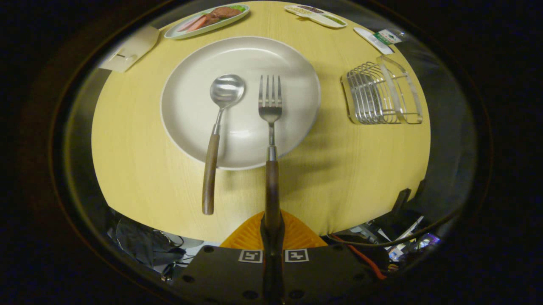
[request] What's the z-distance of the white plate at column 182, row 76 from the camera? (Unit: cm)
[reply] about 12.5 cm
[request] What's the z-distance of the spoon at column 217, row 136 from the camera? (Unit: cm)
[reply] about 13.7 cm
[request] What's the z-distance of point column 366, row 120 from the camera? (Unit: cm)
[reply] about 15.8 cm
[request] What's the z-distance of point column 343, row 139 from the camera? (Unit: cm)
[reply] about 19.7 cm
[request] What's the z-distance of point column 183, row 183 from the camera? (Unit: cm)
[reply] about 17.5 cm
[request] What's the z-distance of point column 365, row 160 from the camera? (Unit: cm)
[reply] about 21.2 cm
